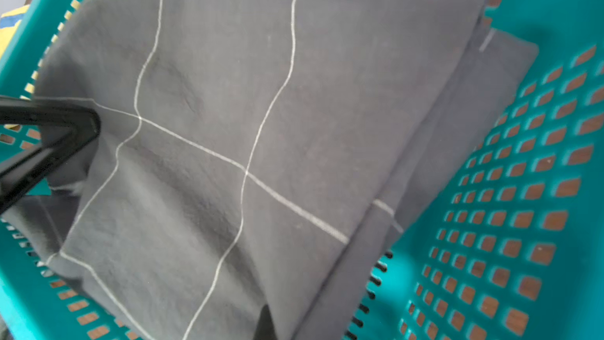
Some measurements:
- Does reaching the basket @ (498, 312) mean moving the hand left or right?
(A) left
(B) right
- B
